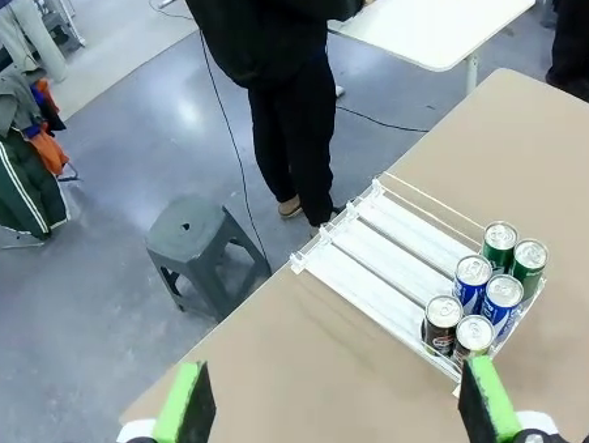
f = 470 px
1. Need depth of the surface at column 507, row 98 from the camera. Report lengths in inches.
40.0 inches.
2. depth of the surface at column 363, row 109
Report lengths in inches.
96.0 inches.
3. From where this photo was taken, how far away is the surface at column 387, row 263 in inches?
32.0 inches.
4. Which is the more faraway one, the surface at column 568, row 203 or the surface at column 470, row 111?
The surface at column 470, row 111.
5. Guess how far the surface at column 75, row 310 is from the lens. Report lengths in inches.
78.9 inches.
